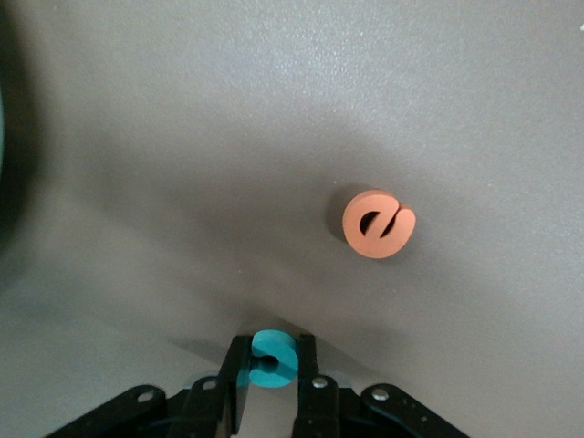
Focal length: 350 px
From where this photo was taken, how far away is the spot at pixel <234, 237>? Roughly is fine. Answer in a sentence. The distance from the camera to the spot at pixel <234, 237> is 0.14 m.
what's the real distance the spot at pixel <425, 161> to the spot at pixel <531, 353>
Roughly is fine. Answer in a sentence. In the real scene, the spot at pixel <425, 161> and the spot at pixel <531, 353> are separated by 0.10 m, point to point.
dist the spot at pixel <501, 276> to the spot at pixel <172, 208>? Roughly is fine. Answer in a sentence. Between the spot at pixel <501, 276> and the spot at pixel <172, 208>, the distance is 0.14 m.
